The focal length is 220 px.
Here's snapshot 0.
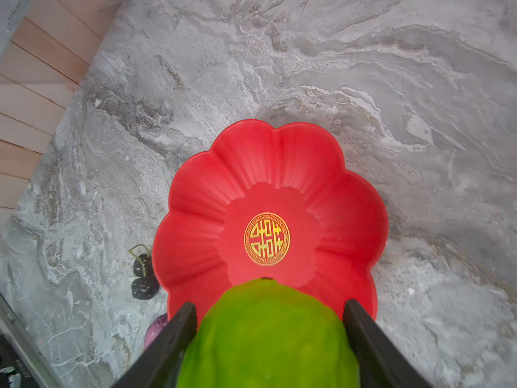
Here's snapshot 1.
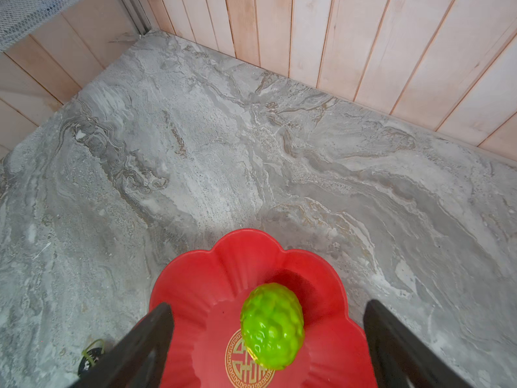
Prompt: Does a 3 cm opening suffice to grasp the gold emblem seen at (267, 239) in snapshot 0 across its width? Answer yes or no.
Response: no

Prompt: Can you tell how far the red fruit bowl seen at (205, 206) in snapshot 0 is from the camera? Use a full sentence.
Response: Looking through the camera, the red fruit bowl seen at (205, 206) in snapshot 0 is about 29.2 cm away.

